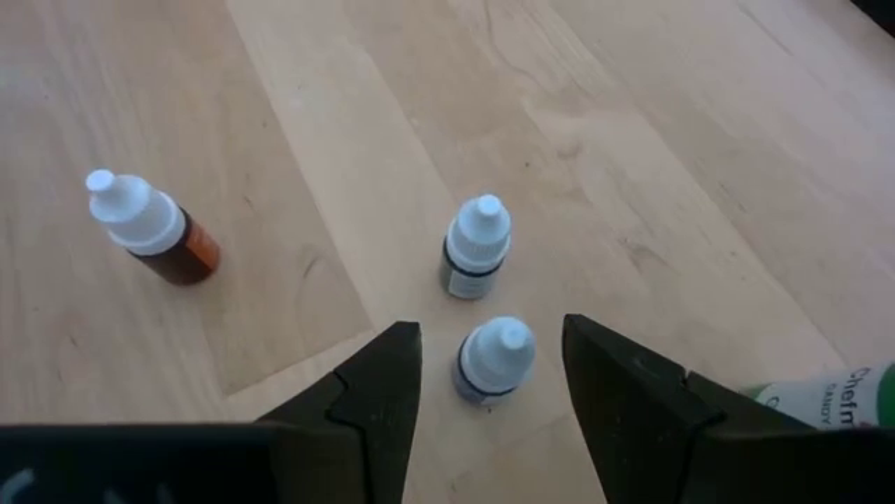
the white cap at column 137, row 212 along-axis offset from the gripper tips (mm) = 12
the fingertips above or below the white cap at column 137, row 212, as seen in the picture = below
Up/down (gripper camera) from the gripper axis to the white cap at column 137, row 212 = up
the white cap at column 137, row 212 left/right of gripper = left
